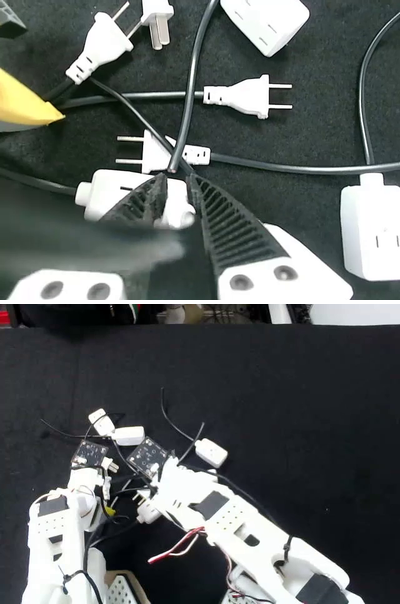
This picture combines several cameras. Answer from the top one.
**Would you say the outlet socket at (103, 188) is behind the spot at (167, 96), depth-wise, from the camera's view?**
nope

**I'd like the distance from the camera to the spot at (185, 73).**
The spot at (185, 73) sits about 17.8 cm away.

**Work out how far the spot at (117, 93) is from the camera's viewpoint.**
Somewhere near 16.5 cm.

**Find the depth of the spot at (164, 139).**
16.0 cm, roughly.

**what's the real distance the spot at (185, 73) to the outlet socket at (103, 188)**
Around 8.5 cm.

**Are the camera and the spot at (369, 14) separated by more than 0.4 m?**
nope

